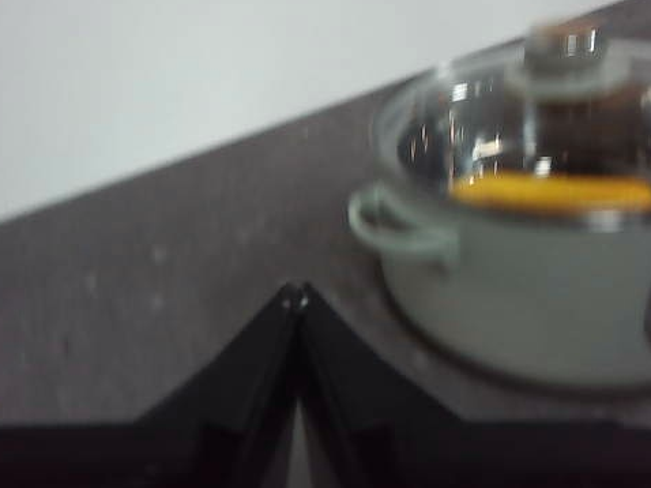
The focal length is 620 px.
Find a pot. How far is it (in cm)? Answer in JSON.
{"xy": [538, 216], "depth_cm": 30.4}
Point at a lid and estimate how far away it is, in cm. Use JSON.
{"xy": [629, 150], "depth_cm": 45.5}
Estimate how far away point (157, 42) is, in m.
0.716
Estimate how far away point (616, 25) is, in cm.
88.1
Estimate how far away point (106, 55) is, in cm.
69.9
